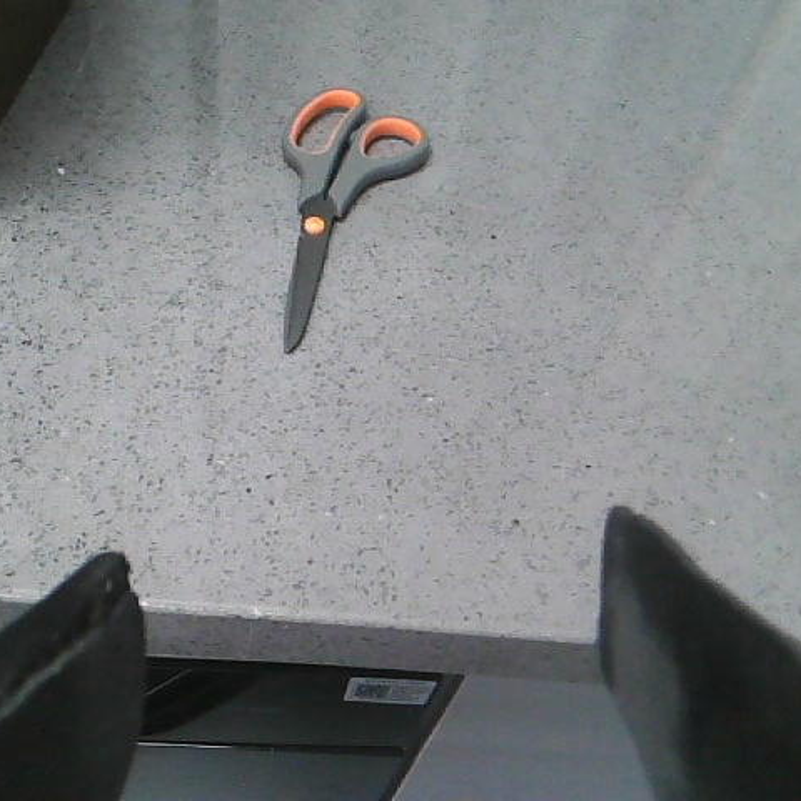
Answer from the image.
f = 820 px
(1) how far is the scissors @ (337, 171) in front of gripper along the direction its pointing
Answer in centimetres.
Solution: About 35.6 centimeters.
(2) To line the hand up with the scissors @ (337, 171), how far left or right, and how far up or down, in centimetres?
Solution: Left by 1.8 centimeters, up by 2.2 centimeters.
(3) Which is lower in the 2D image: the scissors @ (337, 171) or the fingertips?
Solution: The fingertips.
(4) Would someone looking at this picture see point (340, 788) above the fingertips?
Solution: No.
